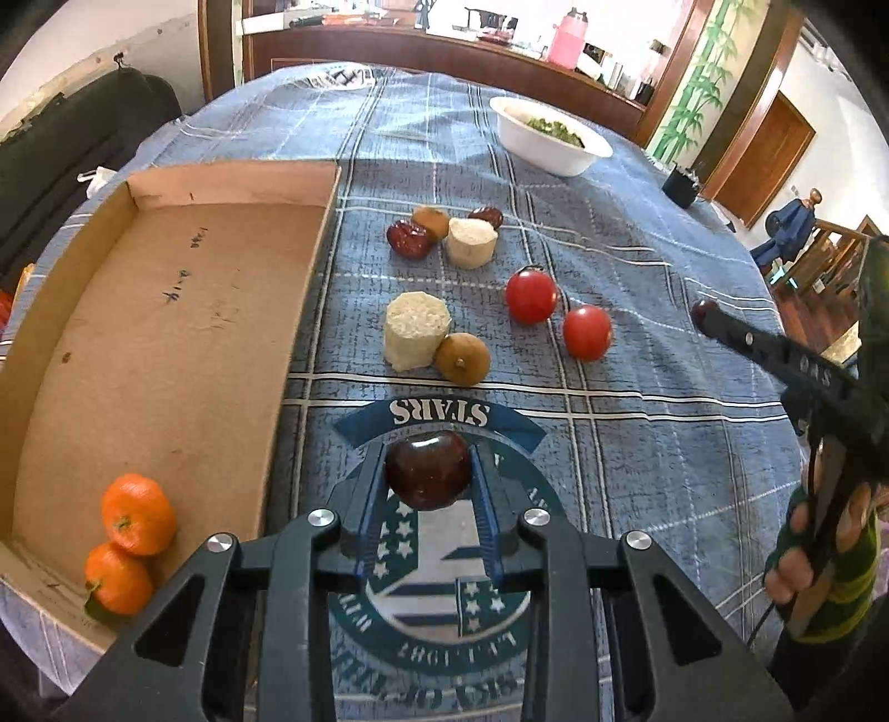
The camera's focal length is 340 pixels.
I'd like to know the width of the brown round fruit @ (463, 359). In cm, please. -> around 2.7 centimetres
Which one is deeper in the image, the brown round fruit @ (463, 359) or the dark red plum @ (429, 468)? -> the brown round fruit
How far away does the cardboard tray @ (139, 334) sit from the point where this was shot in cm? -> around 15.2 centimetres
